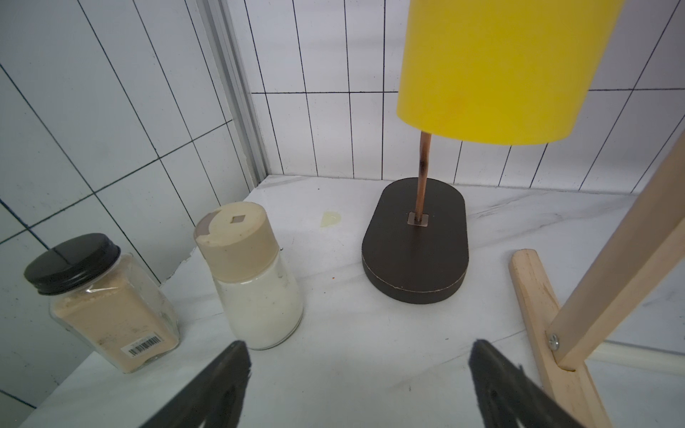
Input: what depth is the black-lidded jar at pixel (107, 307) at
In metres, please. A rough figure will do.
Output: Approx. 0.17 m.
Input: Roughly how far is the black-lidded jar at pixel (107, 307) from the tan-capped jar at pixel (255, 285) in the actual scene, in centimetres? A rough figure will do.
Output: Approx. 10 cm.
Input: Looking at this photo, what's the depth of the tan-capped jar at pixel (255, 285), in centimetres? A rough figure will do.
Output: Approx. 18 cm.
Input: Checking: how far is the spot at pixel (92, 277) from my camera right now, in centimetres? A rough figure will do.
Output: Approx. 15 cm.
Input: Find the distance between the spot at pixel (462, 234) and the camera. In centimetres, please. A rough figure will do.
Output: Approx. 27 cm.
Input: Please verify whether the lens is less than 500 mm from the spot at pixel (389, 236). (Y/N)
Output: Y.
